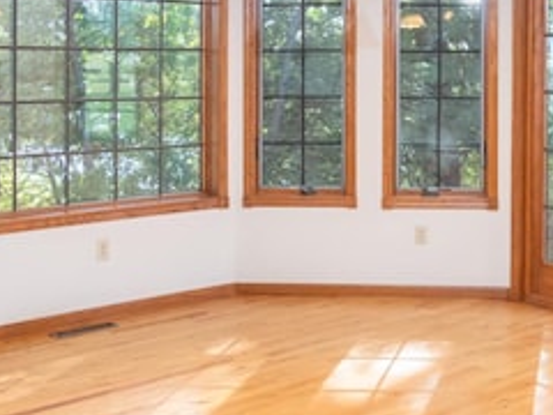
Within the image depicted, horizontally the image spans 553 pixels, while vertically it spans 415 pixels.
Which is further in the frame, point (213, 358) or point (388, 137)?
point (388, 137)

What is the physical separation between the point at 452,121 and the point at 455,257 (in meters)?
0.82

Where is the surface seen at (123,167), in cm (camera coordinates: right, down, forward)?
(-87, -24, 534)

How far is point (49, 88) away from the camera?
5023 millimetres

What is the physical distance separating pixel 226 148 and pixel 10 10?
1443 mm

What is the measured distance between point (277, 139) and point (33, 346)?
183cm

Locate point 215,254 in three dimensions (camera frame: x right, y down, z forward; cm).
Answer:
(-36, 28, 561)

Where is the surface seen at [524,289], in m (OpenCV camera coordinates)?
(1.48, 0.49, 5.33)

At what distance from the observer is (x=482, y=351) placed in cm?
446

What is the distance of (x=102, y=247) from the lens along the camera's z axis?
5204 mm

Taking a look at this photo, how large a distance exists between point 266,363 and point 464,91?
208cm

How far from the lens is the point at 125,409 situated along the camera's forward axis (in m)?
3.89

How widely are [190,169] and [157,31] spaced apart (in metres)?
0.86

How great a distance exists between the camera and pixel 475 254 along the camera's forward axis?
17.7ft

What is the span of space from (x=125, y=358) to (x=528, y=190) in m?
2.44

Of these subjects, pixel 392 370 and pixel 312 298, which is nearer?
pixel 392 370

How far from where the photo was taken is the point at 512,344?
14.9 feet

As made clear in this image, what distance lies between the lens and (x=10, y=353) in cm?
470

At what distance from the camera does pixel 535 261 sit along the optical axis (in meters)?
5.27

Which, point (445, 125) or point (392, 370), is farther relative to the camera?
point (445, 125)

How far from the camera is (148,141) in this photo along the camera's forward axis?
5405mm
